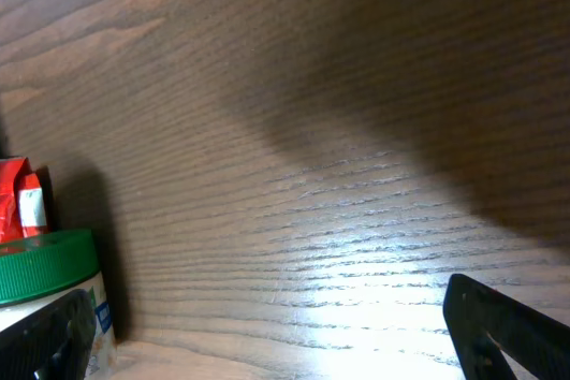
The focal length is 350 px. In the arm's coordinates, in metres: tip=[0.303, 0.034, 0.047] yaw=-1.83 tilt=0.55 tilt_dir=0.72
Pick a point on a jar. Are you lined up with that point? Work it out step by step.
Jar: at (18, 274)
Going straight down, the gripper lands at: (324, 250)
Offset right in the picture ≈ -0.136 m
Offset up in the picture ≈ -0.019 m
Picture right, in the arm's axes = (cos(yaw), sin(yaw)) = (cos(-1.83), sin(-1.83)) = (-0.256, -0.967)
Picture up, in the arm's axes = (-sin(yaw), cos(yaw)) = (0.967, -0.256)
Move = offset right * picture right + offset up * picture up = -0.136 * (-0.256, -0.967) + (-0.019) * (0.967, -0.256) = (0.016, 0.136) m
Goal = tip + move = (0.303, 0.034) + (0.016, 0.136) = (0.319, 0.170) m
Length of the move = sqrt(0.016^2 + 0.136^2) = 0.137 m
Lined up (within 0.02 m)? 0.137 >= 0.02, so no
